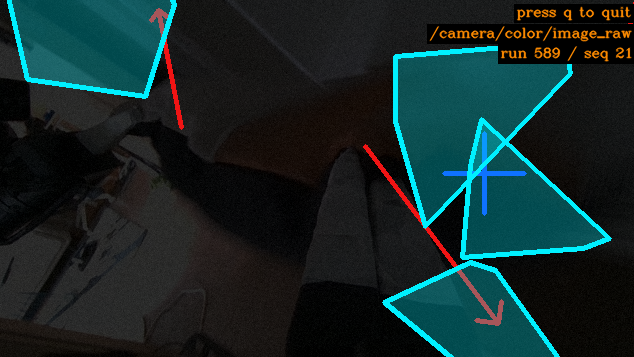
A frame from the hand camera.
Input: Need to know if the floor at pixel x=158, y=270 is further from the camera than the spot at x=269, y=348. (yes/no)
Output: Yes.
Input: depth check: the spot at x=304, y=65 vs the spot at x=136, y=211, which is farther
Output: spot at x=136, y=211
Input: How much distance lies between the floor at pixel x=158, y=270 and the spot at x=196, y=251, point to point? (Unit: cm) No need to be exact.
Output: 48
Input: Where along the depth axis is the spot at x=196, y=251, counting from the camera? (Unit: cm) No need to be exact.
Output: 219
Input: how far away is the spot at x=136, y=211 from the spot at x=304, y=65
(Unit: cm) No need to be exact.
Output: 344
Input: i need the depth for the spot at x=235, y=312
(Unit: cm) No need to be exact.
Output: 156
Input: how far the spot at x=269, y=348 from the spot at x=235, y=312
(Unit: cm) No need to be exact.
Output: 33
